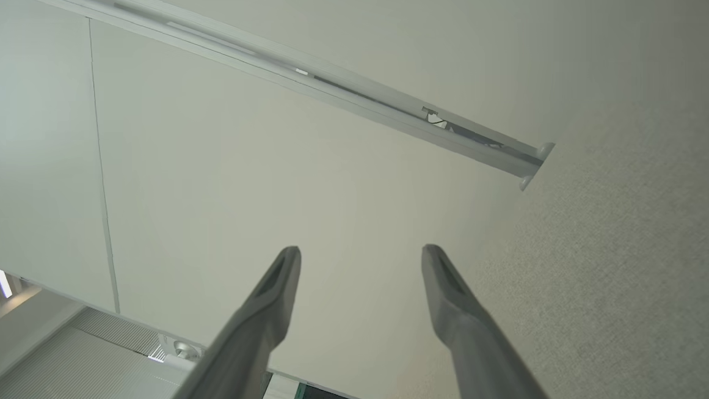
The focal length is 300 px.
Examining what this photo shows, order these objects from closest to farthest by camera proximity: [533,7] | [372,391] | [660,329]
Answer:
[660,329] → [533,7] → [372,391]

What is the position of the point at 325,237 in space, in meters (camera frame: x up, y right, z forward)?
(-0.100, -0.080, 0.799)

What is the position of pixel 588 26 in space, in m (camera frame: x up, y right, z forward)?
(0.311, 0.420, 0.520)

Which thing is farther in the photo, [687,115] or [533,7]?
[533,7]

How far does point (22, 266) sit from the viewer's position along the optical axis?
0.99 meters

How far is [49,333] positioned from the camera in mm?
1937

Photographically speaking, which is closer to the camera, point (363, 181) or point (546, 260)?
point (546, 260)

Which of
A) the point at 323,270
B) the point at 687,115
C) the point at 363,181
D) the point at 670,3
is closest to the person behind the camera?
the point at 687,115

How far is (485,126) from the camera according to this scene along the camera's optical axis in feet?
2.06

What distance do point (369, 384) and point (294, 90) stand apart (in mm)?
954

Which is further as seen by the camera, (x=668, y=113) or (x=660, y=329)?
(x=668, y=113)

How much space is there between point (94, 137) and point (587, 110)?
1005mm

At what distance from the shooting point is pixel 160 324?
1044 millimetres

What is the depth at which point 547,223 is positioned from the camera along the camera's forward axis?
300 millimetres

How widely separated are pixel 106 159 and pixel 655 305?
3.505 ft

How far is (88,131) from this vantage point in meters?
0.73

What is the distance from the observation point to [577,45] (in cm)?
53.6

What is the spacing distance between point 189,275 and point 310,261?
407 mm

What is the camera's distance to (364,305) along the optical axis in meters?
0.87

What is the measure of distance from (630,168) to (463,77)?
1.432 feet

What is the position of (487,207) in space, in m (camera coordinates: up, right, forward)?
(-0.018, 0.304, 0.687)

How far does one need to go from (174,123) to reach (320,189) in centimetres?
38.6

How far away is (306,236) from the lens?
31.78 inches
